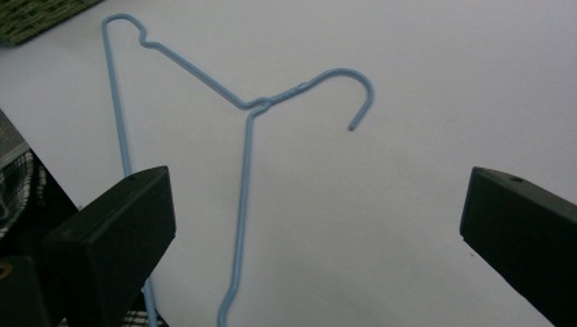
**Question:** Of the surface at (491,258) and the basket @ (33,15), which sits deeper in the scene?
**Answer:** the basket @ (33,15)

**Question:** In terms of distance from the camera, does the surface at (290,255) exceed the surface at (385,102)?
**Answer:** no

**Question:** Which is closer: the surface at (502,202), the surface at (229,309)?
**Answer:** the surface at (502,202)

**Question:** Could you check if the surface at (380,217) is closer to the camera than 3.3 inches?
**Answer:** no

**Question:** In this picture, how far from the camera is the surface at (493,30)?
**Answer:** 10.2 inches

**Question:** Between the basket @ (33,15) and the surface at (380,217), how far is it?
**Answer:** 15.4 inches

